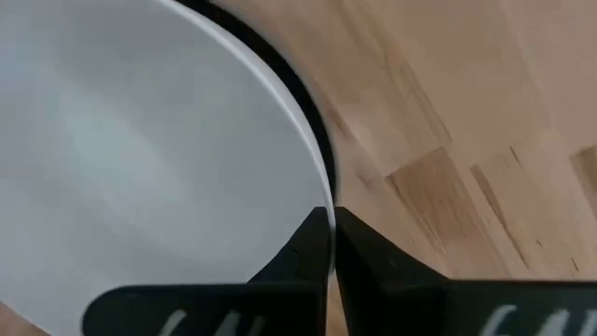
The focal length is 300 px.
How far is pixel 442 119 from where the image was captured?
17.0 centimetres

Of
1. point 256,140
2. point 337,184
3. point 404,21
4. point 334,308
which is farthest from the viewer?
point 334,308

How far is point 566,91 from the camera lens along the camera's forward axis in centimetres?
15.7

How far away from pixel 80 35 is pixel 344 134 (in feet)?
0.437

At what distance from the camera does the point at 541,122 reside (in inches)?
6.48

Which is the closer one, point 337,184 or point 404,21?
point 404,21

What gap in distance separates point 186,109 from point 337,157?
3.60 inches

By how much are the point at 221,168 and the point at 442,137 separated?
0.408ft

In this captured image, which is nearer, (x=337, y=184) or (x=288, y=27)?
(x=288, y=27)

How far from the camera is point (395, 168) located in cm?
18.5

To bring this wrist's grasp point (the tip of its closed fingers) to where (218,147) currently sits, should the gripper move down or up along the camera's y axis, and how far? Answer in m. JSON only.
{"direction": "up", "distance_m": 0.028}

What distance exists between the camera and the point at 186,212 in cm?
15.9

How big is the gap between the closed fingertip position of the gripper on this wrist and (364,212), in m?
0.096

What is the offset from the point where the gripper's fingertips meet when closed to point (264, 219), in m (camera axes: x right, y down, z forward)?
(-0.028, 0.006, 0.033)

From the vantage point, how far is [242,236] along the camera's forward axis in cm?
15.1

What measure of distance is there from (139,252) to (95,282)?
2.7 centimetres

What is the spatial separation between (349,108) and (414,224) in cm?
8.9

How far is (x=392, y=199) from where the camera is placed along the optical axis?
0.194 meters

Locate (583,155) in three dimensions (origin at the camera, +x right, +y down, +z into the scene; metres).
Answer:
(0.159, -0.007, 0.169)

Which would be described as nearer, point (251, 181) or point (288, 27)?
point (251, 181)

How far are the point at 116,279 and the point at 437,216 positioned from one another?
0.630 ft

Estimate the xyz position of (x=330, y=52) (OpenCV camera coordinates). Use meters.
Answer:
(0.015, -0.062, 0.162)

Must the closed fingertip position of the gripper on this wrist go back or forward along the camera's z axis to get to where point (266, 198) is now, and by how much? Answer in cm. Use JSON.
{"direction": "forward", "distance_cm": 2.8}

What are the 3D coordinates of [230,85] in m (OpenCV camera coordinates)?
(-0.028, -0.033, 0.120)

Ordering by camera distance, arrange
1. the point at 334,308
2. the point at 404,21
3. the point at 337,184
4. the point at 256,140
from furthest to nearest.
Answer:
the point at 334,308
the point at 337,184
the point at 404,21
the point at 256,140

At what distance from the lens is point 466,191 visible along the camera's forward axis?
0.186 m

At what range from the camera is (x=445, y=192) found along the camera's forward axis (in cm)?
18.8
